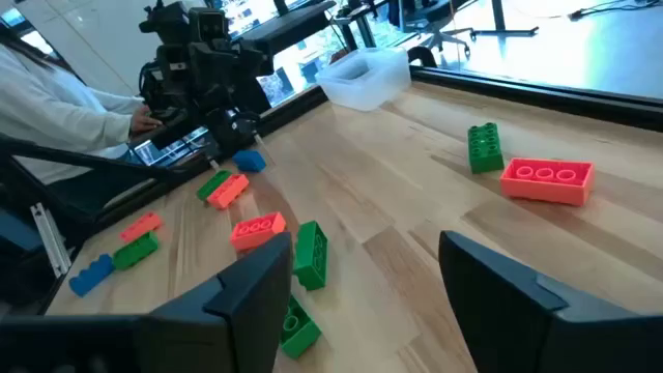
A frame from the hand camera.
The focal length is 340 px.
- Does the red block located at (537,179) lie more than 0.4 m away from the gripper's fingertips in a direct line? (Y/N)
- N
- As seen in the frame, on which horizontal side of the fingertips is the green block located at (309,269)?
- Left
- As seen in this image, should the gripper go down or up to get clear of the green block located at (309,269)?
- Up
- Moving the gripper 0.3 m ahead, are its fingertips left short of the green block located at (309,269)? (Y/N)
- N
